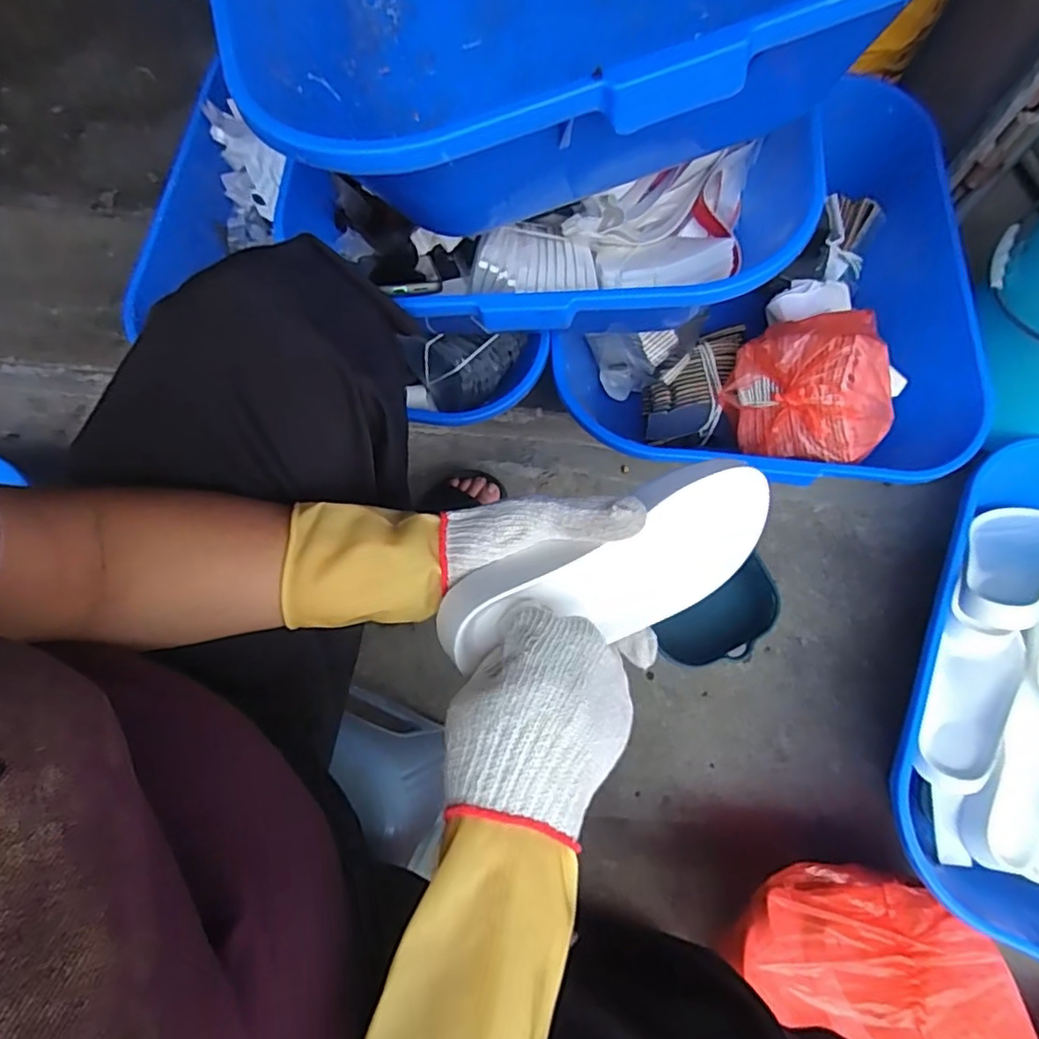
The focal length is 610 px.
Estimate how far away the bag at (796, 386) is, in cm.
72.0
